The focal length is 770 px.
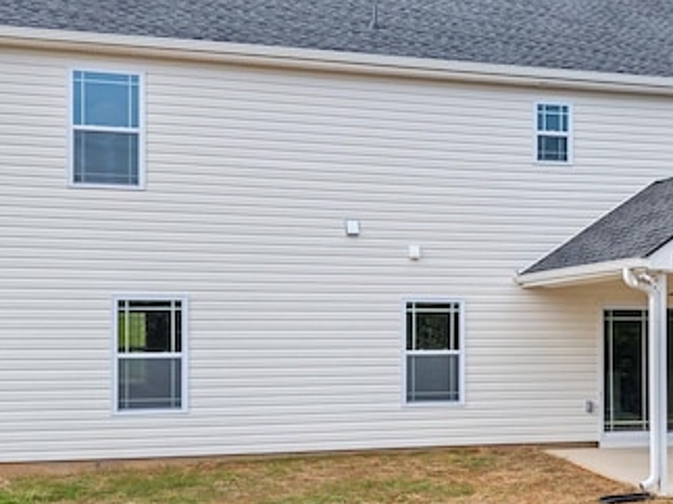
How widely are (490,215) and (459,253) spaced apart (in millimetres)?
705

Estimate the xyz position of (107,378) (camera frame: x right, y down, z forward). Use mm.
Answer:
(-2767, 1574, 9976)

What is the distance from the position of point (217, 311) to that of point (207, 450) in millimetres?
1780

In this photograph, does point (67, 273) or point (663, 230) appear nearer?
point (663, 230)

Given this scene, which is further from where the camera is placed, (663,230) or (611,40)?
(611,40)

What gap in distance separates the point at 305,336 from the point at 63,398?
2971 millimetres

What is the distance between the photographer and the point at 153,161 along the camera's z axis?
10.4 m

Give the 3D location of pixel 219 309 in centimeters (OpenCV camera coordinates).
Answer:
(-145, 75, 1022)

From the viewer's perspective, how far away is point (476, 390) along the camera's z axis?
10.5 meters

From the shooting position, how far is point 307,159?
1058 centimetres

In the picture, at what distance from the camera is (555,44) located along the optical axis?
11381 mm

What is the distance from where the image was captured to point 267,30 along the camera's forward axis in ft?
35.4

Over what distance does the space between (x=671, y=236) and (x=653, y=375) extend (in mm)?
1501

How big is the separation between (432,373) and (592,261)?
2941mm

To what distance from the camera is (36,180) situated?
1012cm

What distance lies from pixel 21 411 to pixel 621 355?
7.94 metres

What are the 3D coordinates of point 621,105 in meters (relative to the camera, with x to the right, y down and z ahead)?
(4.14, -2.15, 10.96)

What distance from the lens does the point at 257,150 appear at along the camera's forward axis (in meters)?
10.5

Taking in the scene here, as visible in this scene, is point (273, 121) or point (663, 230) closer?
point (663, 230)

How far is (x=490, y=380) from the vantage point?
10505mm

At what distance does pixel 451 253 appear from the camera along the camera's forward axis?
10640mm
